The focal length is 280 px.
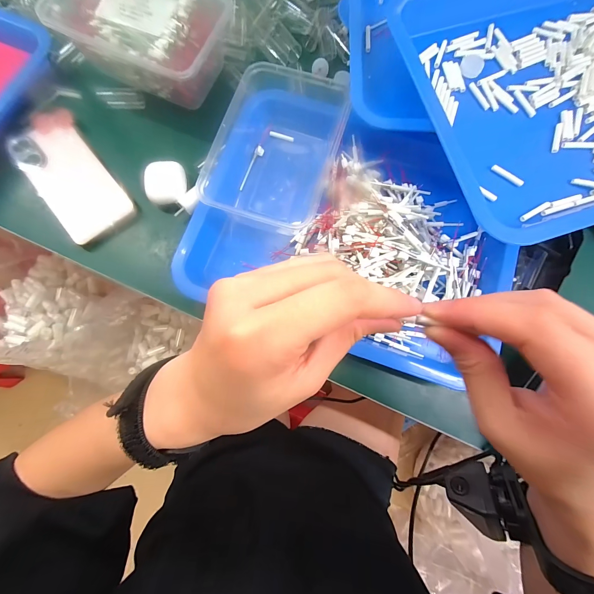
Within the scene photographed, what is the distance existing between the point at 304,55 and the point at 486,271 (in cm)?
35.4

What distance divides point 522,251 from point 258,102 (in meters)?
0.35

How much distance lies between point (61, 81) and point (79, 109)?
54mm

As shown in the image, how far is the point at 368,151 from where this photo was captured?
0.33 metres

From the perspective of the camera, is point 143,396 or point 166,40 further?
point 166,40

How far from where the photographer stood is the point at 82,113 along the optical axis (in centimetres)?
35.3

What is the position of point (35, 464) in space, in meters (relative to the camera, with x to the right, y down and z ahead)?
(-0.182, 0.117, 0.195)

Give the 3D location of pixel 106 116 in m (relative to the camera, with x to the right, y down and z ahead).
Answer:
(-0.242, -0.229, 0.355)

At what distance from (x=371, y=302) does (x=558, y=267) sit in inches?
12.45

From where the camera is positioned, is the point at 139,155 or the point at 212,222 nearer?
the point at 212,222

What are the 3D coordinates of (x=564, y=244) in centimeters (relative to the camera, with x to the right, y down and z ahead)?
(28.4, -5.6, 29.8)

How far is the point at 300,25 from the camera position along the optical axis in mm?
366

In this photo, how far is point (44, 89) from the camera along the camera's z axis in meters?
0.36

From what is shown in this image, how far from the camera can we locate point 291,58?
366 millimetres

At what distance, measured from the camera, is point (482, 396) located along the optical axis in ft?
0.43

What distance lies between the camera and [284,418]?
0.53 metres

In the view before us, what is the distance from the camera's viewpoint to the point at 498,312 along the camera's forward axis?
0.11m

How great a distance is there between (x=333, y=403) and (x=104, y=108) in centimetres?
56.1

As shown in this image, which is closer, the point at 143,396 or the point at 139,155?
the point at 143,396

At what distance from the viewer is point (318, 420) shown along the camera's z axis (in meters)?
0.51

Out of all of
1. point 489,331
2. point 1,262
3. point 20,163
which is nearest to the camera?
point 489,331

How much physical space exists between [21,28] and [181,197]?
0.30m

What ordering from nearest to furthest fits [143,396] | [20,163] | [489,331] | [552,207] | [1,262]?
[489,331] → [143,396] → [552,207] → [20,163] → [1,262]
